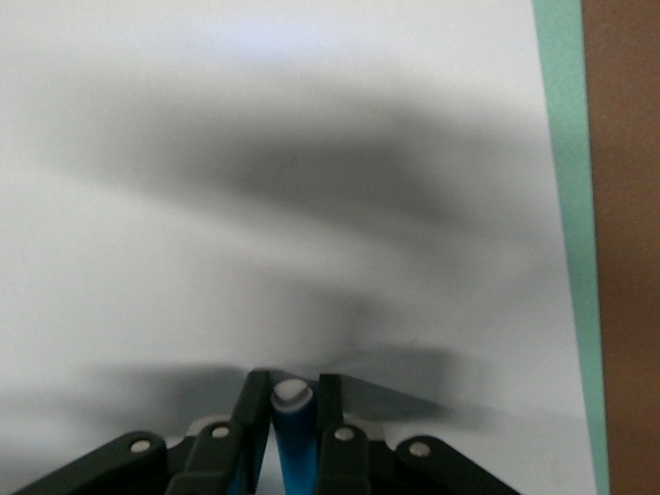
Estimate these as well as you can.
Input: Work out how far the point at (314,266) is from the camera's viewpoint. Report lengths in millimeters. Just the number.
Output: 146
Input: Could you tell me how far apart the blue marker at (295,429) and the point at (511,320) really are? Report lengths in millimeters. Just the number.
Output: 79
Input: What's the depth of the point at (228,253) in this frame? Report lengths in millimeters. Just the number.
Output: 147
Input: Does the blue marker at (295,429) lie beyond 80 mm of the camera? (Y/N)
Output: Y
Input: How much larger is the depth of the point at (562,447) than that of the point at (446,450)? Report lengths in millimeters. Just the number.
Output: 49
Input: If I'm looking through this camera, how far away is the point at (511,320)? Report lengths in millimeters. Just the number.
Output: 147
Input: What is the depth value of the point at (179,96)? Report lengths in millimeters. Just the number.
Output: 133
